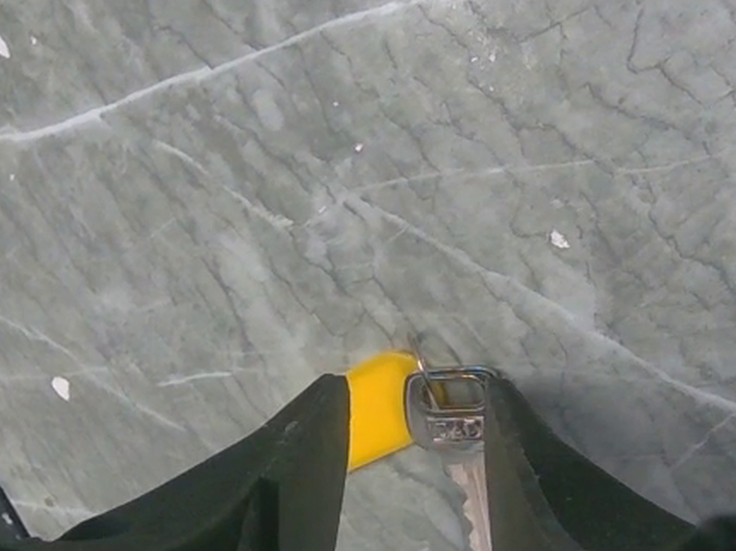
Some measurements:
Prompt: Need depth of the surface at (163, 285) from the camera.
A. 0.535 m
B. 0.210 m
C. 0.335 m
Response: B.

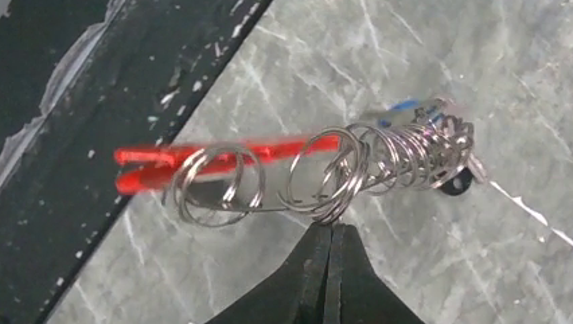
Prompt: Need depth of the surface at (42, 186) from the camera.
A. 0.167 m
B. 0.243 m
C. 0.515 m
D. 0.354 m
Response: D.

